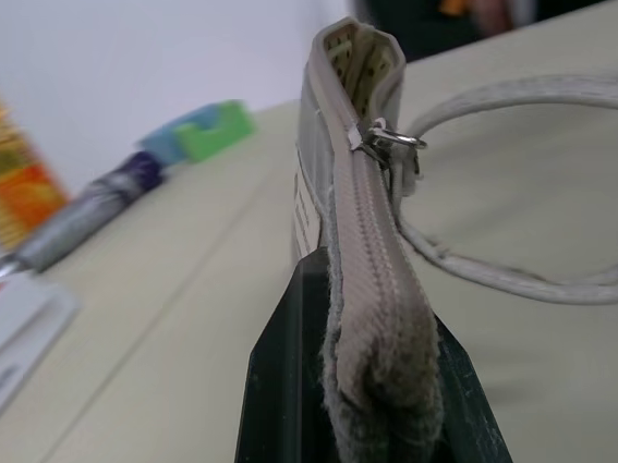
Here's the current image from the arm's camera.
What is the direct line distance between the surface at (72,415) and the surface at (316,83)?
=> 0.234 m
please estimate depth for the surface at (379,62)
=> 0.130 m
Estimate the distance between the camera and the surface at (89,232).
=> 0.501 m
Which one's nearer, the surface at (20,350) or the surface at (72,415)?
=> the surface at (72,415)
